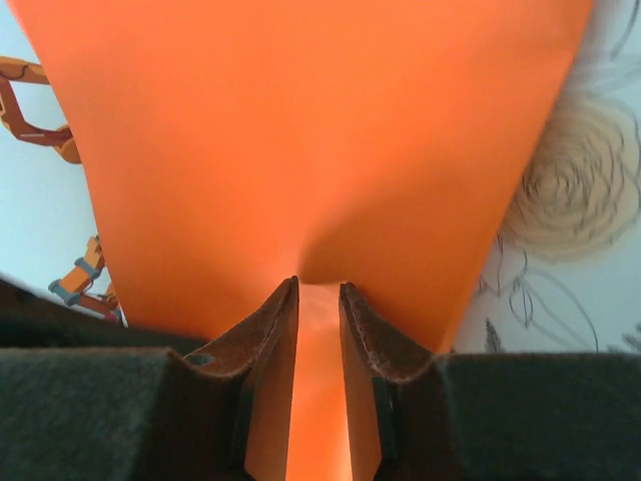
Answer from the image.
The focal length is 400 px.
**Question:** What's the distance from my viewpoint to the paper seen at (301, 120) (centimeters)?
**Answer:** 14.2cm

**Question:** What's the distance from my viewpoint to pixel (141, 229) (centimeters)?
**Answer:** 17.9cm

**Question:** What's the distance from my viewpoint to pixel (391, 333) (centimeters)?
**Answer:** 9.3cm

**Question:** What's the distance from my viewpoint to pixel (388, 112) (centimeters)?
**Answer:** 12.2cm

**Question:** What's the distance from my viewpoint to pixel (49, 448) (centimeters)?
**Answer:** 3.0cm

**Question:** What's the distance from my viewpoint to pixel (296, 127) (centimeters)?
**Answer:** 14.4cm

